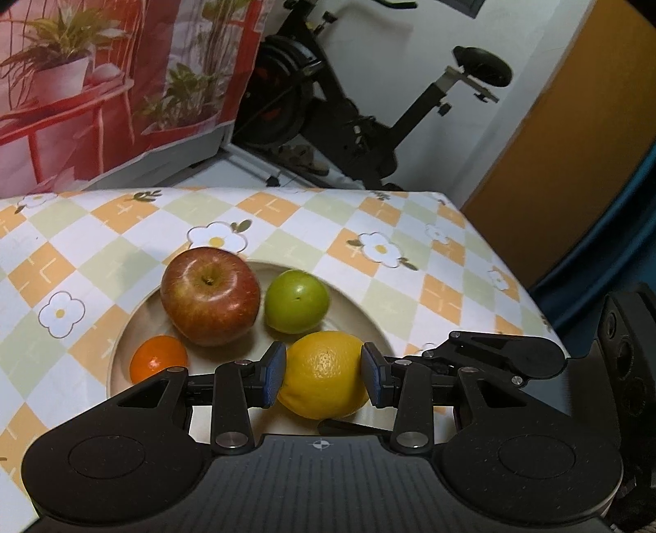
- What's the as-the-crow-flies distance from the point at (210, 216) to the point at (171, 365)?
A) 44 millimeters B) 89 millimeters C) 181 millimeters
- C
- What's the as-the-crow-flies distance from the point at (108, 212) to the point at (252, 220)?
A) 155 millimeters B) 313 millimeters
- A
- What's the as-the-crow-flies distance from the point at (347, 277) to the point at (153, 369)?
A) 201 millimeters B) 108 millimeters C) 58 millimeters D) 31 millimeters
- A
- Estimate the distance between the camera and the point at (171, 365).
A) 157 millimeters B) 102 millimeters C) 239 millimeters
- A
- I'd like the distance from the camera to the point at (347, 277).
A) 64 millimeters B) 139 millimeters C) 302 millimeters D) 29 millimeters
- C
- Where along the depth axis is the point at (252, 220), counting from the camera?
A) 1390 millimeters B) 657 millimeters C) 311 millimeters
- C
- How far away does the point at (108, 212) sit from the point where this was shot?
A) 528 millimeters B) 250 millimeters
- B
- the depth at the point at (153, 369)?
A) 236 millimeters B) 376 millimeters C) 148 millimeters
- C
